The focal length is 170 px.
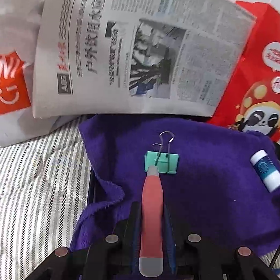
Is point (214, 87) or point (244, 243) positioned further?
point (214, 87)

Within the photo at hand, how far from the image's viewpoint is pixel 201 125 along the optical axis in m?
0.255

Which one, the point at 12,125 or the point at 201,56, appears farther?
the point at 201,56

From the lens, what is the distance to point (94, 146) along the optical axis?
0.184 metres

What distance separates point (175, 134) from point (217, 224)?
14.4 cm

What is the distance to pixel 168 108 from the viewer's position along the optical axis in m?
0.228

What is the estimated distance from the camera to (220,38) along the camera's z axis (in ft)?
0.584

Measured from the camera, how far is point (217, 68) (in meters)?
0.209

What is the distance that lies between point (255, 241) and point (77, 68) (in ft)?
0.991

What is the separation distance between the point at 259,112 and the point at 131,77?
9.37 inches

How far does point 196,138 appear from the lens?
0.258m

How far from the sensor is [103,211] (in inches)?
5.52

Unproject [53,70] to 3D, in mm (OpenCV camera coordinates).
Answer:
(-74, -62, 119)

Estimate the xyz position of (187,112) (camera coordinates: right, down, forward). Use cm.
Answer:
(7.1, -4.3, 24.5)

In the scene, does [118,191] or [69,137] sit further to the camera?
[69,137]

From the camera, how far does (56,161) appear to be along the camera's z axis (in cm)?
20.6

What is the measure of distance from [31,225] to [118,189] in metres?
0.114
